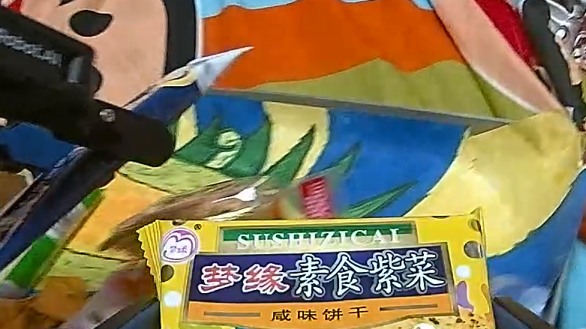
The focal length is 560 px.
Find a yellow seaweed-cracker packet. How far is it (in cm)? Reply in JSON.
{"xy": [326, 300], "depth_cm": 12.9}
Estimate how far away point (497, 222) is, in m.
0.29
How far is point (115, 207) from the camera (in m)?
0.37
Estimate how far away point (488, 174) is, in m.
0.31
